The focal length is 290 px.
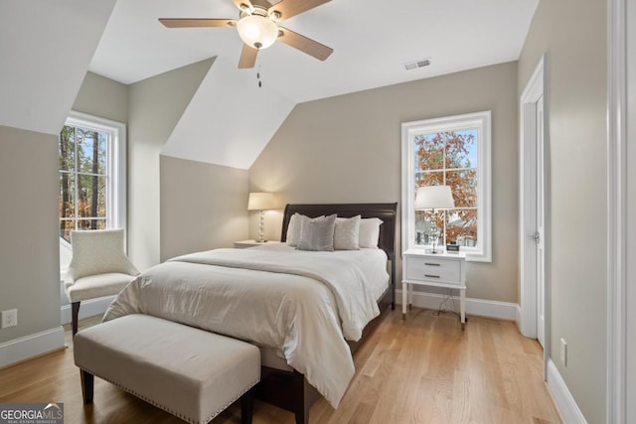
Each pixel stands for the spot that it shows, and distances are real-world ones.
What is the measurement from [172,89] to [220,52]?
814mm

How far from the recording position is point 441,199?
9.96 ft

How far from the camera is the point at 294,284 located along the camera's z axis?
5.75ft

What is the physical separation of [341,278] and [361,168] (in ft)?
7.17

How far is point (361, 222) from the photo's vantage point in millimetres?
3525

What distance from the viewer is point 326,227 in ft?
10.7

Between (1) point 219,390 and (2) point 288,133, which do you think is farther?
(2) point 288,133

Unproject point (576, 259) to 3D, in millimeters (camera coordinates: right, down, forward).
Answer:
(1358, 250, 1531)

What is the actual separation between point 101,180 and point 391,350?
3866 mm

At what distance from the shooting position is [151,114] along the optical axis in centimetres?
359

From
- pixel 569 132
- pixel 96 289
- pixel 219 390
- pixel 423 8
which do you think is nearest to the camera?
pixel 219 390

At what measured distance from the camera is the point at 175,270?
2.17 meters

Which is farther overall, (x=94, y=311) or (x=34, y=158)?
(x=94, y=311)

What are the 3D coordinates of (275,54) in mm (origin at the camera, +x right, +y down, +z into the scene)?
(-438, -1639, 3027)

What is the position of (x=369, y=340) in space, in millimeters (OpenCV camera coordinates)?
(472, 1183, 2693)

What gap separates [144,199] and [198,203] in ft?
2.08

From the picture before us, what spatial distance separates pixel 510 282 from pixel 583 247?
192 centimetres

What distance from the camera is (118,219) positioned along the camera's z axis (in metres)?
3.73

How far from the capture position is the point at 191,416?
51.4 inches

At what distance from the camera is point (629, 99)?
3.49ft

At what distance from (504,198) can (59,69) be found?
4241mm

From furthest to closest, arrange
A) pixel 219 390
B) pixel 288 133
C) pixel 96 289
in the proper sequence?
pixel 288 133 → pixel 96 289 → pixel 219 390

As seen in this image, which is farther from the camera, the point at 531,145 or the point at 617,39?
the point at 531,145
